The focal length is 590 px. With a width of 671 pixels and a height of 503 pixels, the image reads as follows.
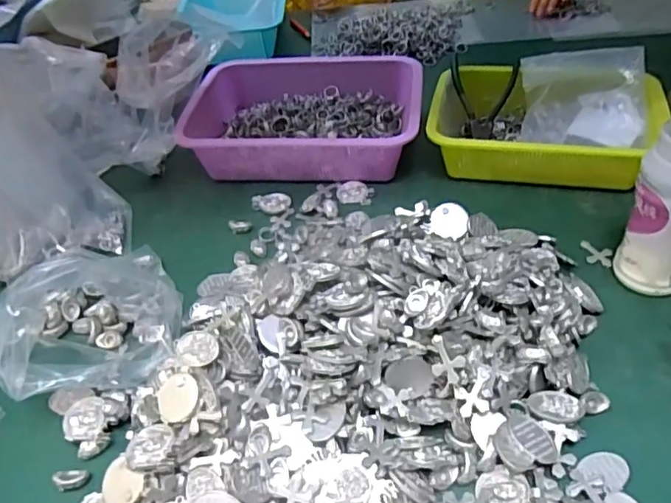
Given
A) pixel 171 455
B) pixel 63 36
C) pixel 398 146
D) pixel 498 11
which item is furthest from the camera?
pixel 498 11

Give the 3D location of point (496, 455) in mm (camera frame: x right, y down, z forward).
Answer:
(120, 151, 435)

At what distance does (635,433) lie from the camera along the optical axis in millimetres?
467

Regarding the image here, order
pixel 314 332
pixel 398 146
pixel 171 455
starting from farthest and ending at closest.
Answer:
pixel 398 146, pixel 314 332, pixel 171 455

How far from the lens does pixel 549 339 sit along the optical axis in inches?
18.41

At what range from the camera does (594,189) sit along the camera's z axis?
2.221 ft

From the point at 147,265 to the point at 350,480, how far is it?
1.124 feet

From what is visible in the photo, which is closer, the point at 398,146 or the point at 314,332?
the point at 314,332

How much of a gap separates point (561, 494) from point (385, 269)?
0.22m

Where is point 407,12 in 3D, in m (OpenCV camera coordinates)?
(0.129, -0.428, 1.052)

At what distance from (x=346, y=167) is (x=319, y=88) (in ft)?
0.59

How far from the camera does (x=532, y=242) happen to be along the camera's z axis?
23.20 inches

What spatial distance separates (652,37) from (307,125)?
0.61m

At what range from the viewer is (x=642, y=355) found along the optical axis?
1.717 ft

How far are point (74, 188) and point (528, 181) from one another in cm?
53.8

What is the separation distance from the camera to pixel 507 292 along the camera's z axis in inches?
19.49

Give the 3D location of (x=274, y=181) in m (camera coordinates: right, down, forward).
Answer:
(-0.078, -0.090, 0.748)

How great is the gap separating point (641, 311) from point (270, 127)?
48.7cm

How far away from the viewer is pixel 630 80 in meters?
0.72

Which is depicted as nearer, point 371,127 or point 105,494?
point 105,494

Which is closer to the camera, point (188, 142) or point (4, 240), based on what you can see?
point (4, 240)

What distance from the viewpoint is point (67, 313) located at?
0.59 m

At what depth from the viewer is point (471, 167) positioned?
28.00 inches
